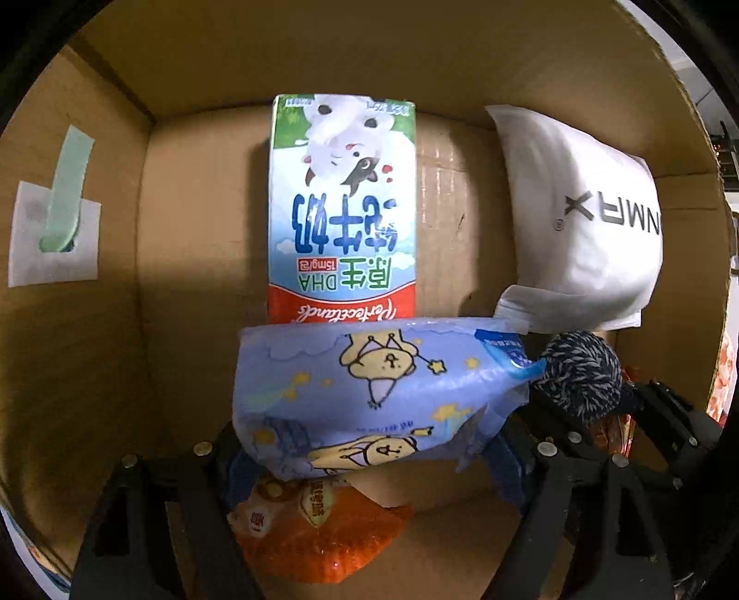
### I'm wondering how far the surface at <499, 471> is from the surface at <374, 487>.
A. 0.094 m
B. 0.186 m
A

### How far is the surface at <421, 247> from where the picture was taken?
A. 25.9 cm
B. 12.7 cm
B

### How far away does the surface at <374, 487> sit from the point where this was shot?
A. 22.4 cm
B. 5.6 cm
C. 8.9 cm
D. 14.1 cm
D

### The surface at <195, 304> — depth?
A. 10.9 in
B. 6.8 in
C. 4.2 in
C

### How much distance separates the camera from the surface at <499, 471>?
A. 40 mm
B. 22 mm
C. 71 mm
C

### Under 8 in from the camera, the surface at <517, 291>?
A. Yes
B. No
A

